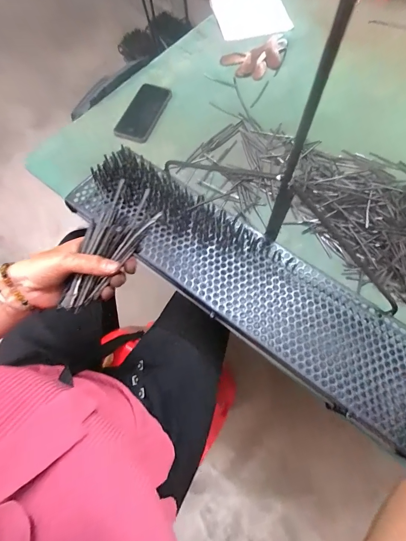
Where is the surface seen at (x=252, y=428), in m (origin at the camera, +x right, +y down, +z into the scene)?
(0.172, 0.501, 1.015)

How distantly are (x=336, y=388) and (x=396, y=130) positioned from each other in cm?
59.0

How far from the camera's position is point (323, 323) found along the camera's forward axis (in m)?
0.406

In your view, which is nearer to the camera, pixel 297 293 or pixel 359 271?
pixel 297 293

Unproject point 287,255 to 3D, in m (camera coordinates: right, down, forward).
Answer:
(0.133, -0.027, 0.435)

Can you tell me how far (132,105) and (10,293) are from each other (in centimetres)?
50.9

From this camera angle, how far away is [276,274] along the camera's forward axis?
1.406 ft

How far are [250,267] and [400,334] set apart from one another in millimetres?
228

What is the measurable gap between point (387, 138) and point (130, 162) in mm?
573

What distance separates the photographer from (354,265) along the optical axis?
0.503m

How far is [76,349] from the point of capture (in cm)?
59.4

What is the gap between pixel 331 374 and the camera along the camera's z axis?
38.6 cm

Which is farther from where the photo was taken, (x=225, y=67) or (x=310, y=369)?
(x=225, y=67)

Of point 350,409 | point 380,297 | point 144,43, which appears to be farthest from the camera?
point 144,43

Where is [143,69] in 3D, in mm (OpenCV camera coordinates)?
(-147, -512, 688)

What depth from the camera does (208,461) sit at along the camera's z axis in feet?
3.336

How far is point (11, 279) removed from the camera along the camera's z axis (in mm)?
330

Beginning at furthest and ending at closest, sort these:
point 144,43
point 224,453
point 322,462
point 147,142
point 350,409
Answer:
point 144,43 → point 224,453 → point 322,462 → point 147,142 → point 350,409

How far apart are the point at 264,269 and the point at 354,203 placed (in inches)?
9.78

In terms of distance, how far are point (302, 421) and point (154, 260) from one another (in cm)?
80.2

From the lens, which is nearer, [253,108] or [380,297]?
[380,297]

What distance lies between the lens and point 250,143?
0.598 metres

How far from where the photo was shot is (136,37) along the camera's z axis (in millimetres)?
1260
